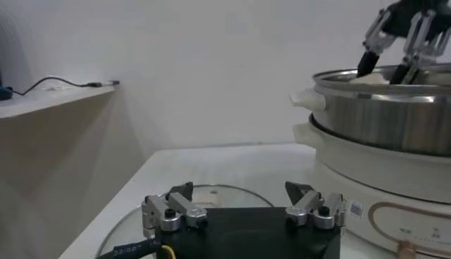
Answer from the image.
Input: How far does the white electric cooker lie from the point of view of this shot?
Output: 26.7 centimeters
